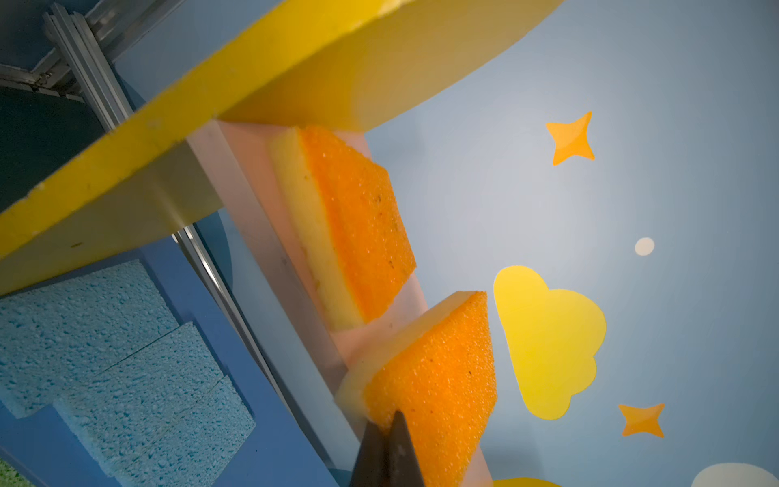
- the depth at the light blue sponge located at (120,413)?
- 23.1 cm
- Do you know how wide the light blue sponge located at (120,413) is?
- 7.4 cm
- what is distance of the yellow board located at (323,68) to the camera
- 8.0 cm
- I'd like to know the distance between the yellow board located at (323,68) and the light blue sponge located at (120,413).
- 30.7 cm
